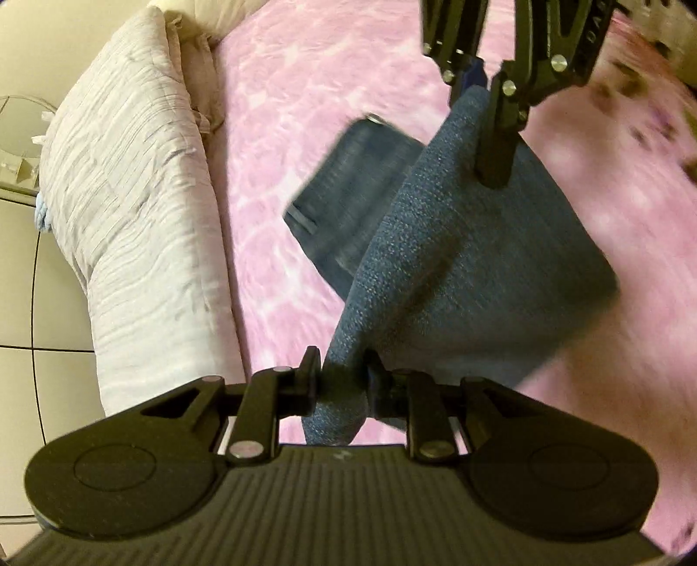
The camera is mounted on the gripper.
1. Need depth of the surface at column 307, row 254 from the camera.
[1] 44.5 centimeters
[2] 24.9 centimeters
[1]
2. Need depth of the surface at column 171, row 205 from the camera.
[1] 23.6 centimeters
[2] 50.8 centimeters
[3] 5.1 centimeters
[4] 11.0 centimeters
[2]
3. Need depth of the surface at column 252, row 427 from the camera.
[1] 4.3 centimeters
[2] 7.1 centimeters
[2]
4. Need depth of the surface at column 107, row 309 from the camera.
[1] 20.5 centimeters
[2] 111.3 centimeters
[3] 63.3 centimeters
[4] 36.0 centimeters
[3]
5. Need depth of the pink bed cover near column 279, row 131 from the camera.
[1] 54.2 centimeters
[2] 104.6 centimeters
[1]
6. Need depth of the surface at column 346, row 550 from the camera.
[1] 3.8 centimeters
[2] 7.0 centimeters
[1]
